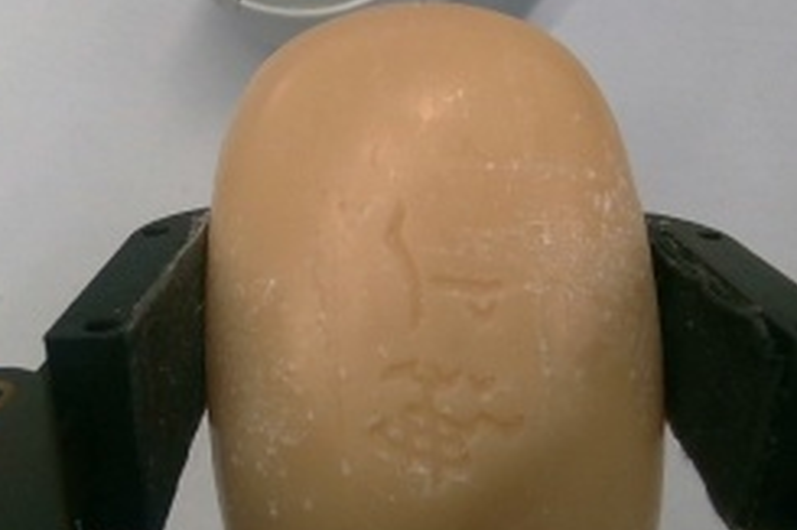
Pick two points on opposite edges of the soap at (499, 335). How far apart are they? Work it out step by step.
Physical size ≈ 5.6 cm
Edges: (210, 345), (656, 331)
Size in the image = √((656 − 210)² + (345 − 331)²) = 446 px
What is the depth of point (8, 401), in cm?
7.1
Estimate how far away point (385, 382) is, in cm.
7.8
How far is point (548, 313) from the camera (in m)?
0.081
